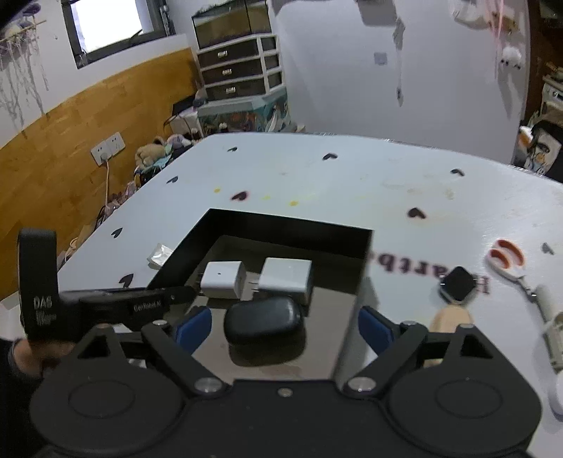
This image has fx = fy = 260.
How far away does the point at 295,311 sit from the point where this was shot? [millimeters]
239 millimeters
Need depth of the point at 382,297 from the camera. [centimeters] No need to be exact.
27 centimeters
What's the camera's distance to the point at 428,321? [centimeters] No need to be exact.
23 centimeters
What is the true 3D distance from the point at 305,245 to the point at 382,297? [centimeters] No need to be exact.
10 centimeters
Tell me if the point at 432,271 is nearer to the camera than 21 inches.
Yes
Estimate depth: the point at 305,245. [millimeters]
294 millimeters
